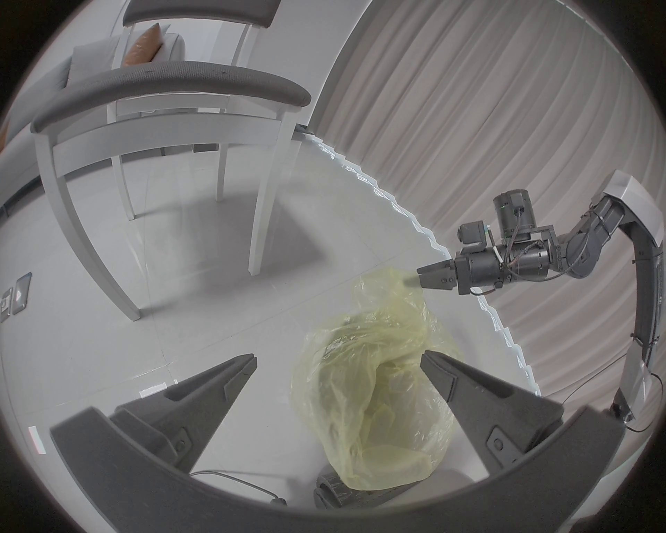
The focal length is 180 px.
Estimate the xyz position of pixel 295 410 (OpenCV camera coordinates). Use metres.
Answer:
(-0.083, 0.312, 0.327)

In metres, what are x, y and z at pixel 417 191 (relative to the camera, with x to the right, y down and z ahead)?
(0.620, -0.561, 1.194)

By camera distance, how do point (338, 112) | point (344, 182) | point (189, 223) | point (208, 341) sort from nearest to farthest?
point (208, 341) → point (189, 223) → point (344, 182) → point (338, 112)

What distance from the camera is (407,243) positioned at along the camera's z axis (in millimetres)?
1021

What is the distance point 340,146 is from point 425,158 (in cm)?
81.4

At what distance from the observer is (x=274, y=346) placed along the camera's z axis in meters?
0.400

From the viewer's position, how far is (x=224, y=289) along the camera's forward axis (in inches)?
16.86

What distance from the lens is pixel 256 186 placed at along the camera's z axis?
762 millimetres

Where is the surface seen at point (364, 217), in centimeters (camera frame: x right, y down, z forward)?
(17.3, -28.3, 98.6)

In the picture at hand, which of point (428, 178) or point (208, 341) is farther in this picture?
point (428, 178)

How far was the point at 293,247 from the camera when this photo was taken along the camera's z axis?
0.621 m

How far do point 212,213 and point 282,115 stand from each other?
0.505 meters

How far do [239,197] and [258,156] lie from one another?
1.707 ft

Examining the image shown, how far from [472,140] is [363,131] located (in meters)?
0.867

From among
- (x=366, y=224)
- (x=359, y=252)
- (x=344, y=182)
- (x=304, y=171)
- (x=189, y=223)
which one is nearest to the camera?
(x=189, y=223)

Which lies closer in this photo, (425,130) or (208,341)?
(208,341)

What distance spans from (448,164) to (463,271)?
1.212 meters

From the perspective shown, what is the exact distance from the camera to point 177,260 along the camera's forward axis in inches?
16.01

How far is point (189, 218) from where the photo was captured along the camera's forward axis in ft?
1.647

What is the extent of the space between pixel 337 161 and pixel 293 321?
1.535 m

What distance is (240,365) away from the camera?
0.076m

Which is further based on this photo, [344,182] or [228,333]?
[344,182]

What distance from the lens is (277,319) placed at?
0.444m
